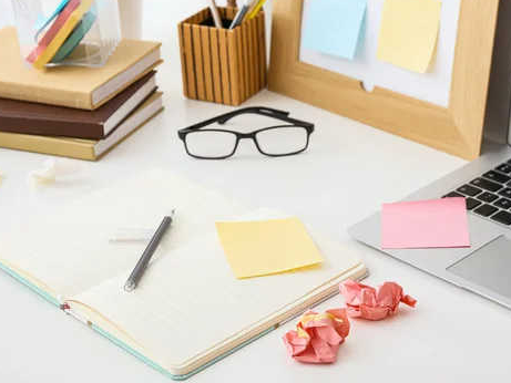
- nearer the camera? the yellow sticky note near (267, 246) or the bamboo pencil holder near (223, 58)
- The yellow sticky note.
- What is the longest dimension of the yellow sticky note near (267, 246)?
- ~8.0 centimetres.
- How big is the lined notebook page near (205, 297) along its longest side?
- ~22.5 centimetres.
